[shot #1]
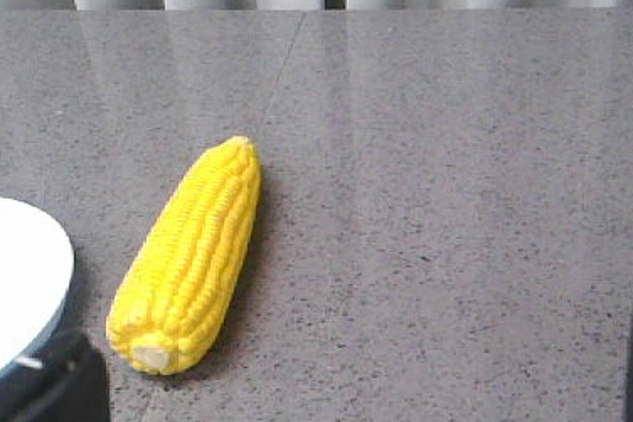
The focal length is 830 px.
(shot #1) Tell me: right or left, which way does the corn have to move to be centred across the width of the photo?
right
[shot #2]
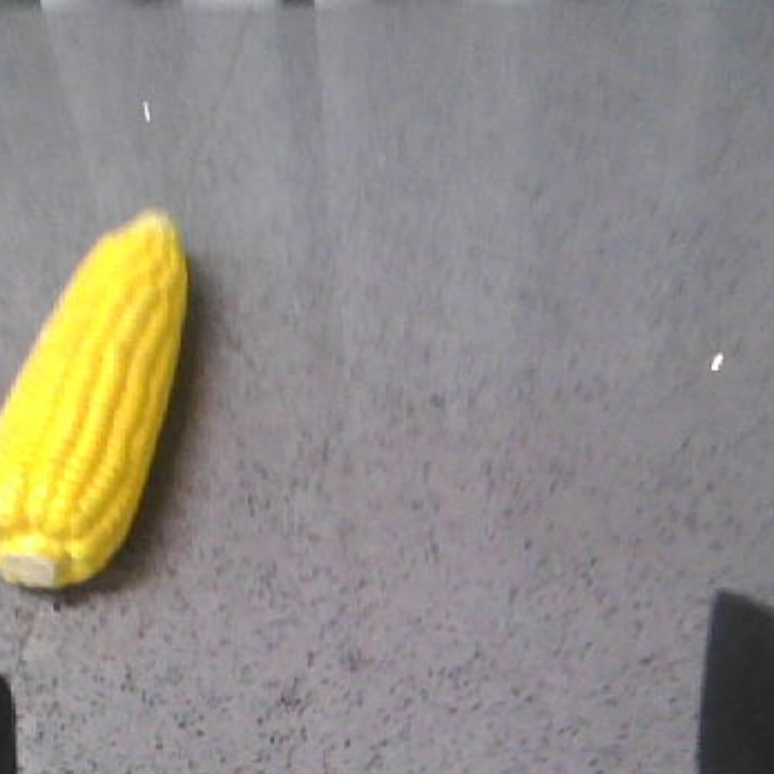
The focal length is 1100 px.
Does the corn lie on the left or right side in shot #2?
left
